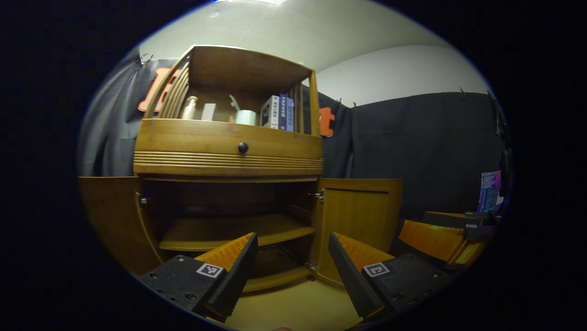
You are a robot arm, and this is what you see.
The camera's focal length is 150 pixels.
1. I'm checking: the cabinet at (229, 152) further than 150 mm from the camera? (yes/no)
yes
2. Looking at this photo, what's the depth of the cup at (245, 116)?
461 mm
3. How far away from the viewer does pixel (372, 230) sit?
272 mm
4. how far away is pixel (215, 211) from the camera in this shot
542 mm
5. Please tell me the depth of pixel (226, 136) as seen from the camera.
296 mm
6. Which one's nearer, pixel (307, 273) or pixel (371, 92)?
pixel (307, 273)
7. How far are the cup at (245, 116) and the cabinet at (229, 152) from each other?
227 mm
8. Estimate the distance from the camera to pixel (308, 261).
491 mm
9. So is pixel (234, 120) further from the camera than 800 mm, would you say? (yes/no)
no
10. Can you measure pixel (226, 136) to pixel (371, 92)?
1392 mm
